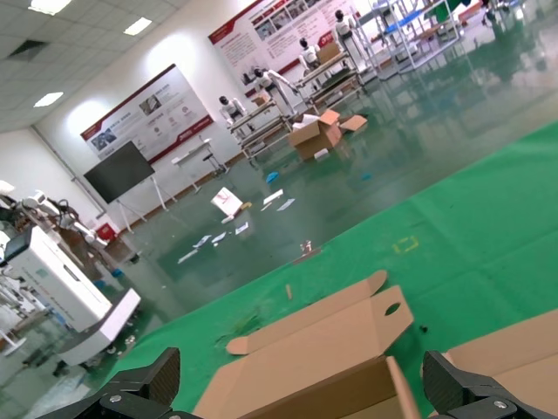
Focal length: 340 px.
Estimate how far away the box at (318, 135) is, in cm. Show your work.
Physical size ~ 63.4 cm
Opposite edges: (296, 149), (338, 123)
Size in the image = sqrt((338 - 296)**2 + (149 - 123)**2) = 49 px
Distance = focal length * physical size / size in the image = 340 * 63.4 / 49 = 439.9 cm
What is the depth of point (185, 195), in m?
7.715
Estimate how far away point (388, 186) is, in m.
2.773
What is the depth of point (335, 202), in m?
3.065
